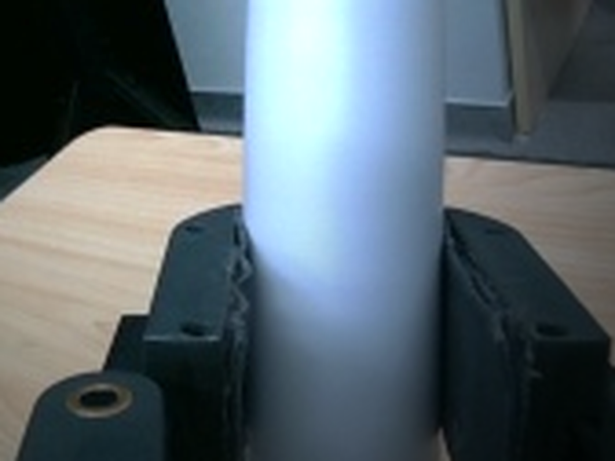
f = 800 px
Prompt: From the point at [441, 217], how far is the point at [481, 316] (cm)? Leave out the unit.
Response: 1.7

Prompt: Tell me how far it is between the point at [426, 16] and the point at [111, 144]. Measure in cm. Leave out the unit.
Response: 51.1

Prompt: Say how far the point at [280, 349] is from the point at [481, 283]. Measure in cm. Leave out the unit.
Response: 2.3

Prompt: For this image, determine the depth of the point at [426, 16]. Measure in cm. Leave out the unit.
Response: 9.0

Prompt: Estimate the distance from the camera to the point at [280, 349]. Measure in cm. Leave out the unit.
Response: 9.0

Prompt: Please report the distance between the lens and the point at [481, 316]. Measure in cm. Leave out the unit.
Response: 8.3

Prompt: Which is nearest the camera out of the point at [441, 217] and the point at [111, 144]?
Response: point at [441, 217]

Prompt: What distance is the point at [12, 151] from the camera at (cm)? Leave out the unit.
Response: 126.8

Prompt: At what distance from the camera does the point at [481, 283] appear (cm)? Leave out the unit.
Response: 8.6

